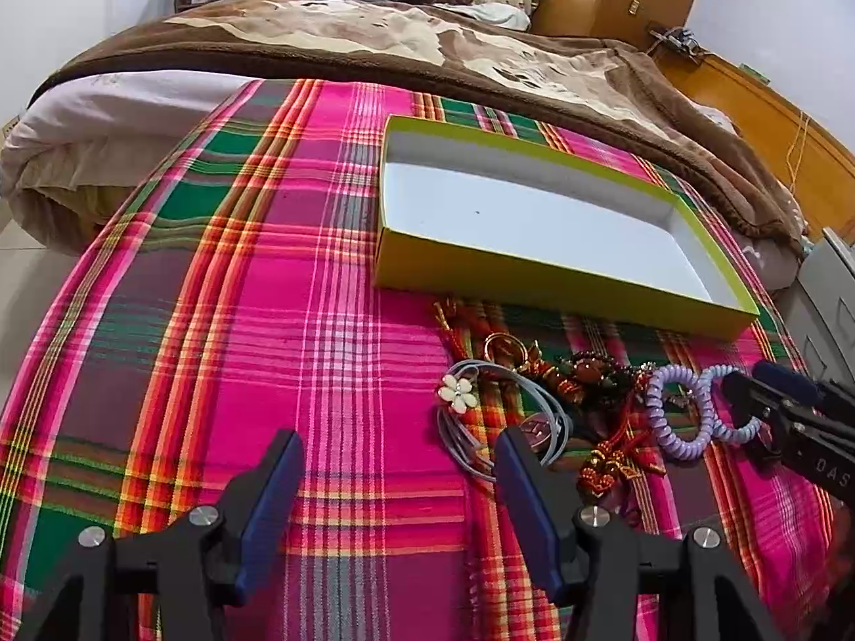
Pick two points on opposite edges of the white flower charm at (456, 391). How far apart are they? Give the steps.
True span ≈ 1.6 cm
Edge pixels: (442, 377), (473, 407)
Span in pixels = √((473 − 442)² + (407 − 377)²) = 43 px
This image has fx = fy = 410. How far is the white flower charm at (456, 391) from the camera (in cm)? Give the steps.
Distance = focal length × true span ÷ span in pixels = 410 × 1.6 ÷ 43 = 15.3 cm
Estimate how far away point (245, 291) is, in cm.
17.9
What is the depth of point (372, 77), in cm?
47.8
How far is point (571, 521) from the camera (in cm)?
7.4
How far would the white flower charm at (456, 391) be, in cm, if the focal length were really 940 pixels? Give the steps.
Distance = focal length × true span ÷ span in pixels = 940 × 1.6 ÷ 43 = 35.0 cm
